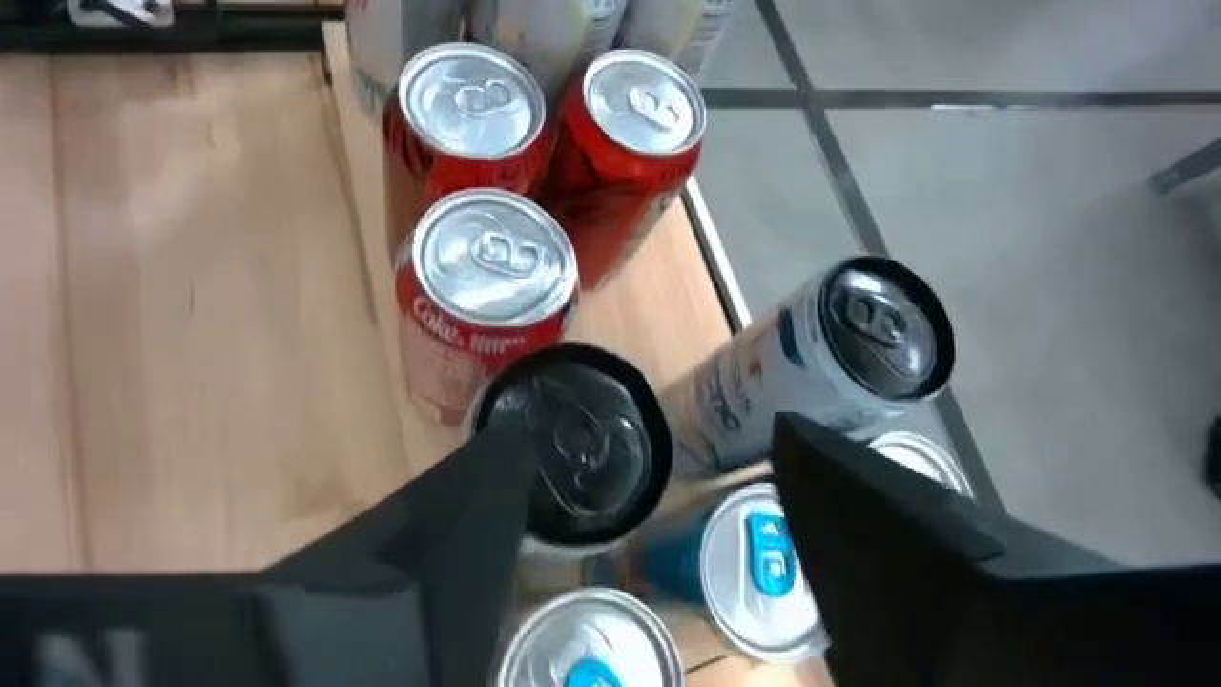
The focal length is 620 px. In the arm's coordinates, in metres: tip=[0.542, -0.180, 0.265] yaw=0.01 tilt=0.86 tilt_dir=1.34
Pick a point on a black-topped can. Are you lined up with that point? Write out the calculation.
Black-topped can: at (575, 443)
Spot straight below the gripper: (590, 507)
Error right in the picture ≈ -0.005 m
Error up in the picture ≈ 0.016 m
Picture right, in the arm's axes = (cos(yaw), sin(yaw)) = (cos(0.01), sin(0.01)) = (1.000, 0.010)
Picture up, in the arm's axes = (-sin(yaw), cos(yaw)) = (-0.010, 1.000)
Move = error right × picture right + error up × picture up = -0.005 × (1.000, 0.010) + 0.016 × (-0.010, 1.000) = (-0.005, 0.016) m
Target = tip + move = (0.542, -0.180) + (-0.005, 0.016) = (0.537, -0.164) m
Length of the move = √((-0.005)² + 0.016²) = 0.017 m
Lined up (within 0.02 m)? 0.017 < 0.02, so yes
